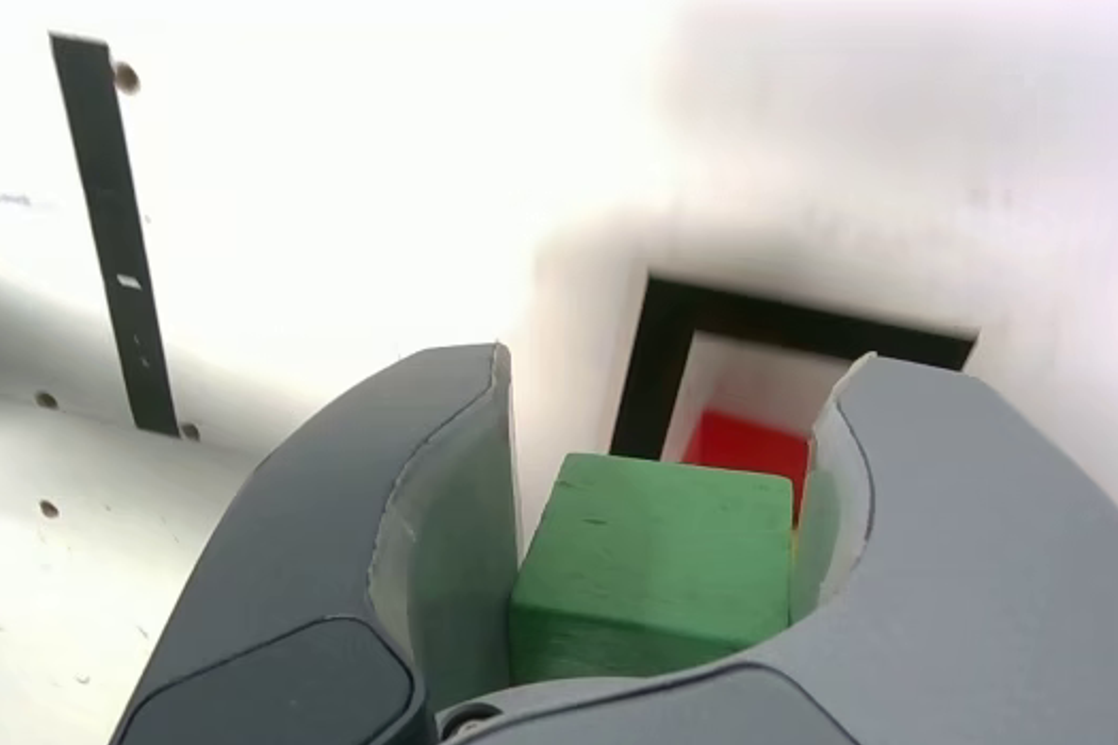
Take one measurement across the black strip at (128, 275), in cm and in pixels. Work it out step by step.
Actual size ≈ 14.7 cm
Edge pixels: (78, 40), (163, 433)
Size in the image = sqrt((163 - 78)^2 + (433 - 40)^2) = 402 px
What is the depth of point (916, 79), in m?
0.21
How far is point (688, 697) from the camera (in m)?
0.06
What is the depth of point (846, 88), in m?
0.21
